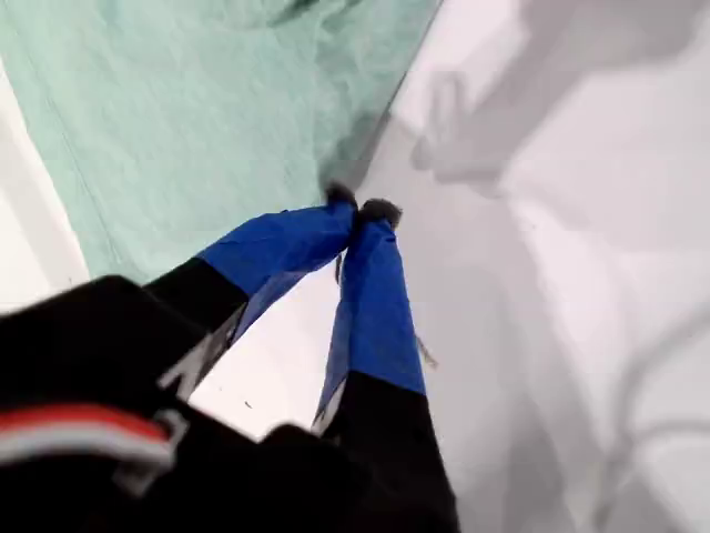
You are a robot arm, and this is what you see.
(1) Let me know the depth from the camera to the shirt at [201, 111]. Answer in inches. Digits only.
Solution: 11.1
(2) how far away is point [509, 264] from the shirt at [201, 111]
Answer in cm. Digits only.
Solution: 17.4
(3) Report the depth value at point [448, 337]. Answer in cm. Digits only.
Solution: 24.0
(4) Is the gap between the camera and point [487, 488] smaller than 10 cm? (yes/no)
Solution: No
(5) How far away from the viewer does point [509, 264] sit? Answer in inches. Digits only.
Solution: 8.6
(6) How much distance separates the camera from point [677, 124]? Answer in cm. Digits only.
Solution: 18.0
